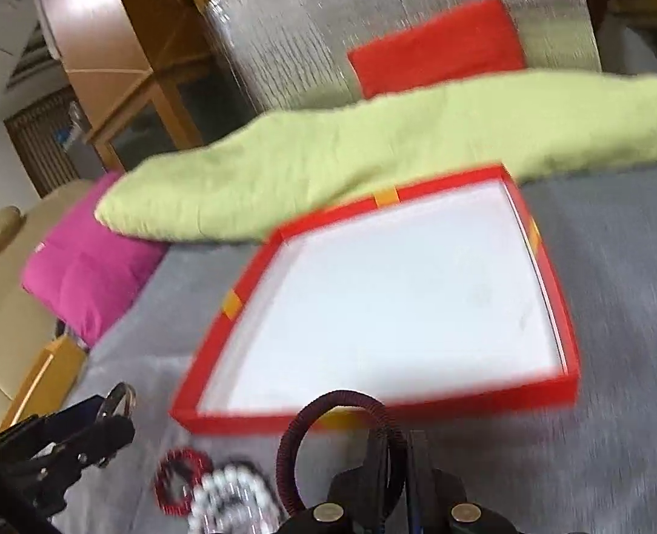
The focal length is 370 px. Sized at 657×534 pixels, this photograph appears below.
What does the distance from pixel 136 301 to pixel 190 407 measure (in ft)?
1.369

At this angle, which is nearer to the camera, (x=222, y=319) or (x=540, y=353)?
(x=540, y=353)

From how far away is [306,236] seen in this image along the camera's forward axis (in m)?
0.454

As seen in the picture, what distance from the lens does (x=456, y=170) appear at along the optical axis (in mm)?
381

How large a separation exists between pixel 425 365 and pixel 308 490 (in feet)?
0.328

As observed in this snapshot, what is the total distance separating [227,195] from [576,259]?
17.34 inches

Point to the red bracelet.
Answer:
(174, 479)

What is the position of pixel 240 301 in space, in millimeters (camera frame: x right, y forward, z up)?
(-89, 367, -32)

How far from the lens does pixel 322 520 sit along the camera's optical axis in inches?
2.54

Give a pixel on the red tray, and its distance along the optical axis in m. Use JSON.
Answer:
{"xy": [486, 402], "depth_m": 0.154}

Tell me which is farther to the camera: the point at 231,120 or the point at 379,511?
the point at 231,120

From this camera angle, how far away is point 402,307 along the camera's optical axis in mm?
261

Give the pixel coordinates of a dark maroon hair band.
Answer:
(288, 455)

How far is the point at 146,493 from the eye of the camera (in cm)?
23.3

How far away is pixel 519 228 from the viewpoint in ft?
0.912

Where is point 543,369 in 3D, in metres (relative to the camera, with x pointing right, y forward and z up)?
(0.114, 0.169, -0.052)

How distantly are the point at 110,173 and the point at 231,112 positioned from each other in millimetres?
443

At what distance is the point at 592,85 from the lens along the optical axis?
0.311 meters

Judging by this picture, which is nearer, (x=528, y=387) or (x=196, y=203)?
(x=528, y=387)

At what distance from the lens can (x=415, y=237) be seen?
0.334 metres
